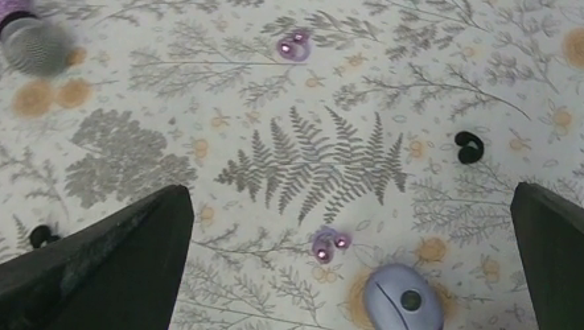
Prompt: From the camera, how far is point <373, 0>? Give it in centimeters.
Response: around 50.0 centimeters

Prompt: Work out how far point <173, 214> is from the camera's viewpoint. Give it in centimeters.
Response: around 14.1 centimeters

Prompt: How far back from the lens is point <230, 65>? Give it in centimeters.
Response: around 51.5 centimeters

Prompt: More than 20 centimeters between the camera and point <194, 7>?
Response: yes

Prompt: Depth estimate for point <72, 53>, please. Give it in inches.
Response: around 22.1 inches

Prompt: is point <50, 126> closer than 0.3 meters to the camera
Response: no

